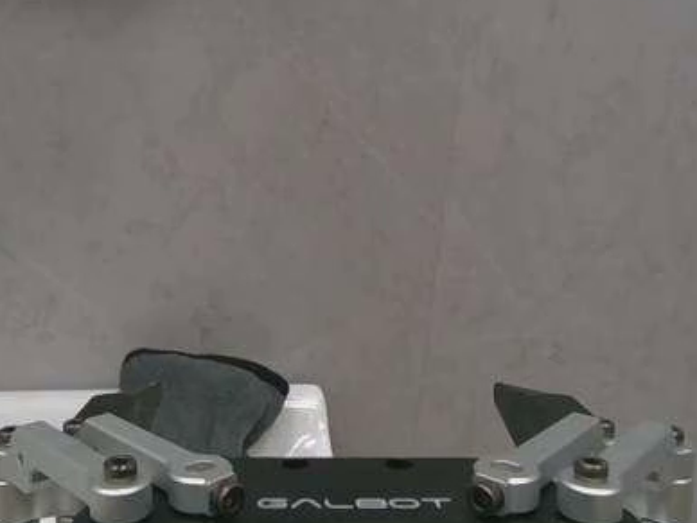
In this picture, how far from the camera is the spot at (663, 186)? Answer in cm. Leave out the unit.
52.3
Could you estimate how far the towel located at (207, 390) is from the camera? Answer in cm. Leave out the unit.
42.3
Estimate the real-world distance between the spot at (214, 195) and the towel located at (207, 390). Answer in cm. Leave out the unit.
12.1
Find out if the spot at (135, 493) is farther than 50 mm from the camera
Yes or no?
Yes.
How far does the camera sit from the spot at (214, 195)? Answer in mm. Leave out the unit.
437
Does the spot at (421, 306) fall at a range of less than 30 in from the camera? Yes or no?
Yes.
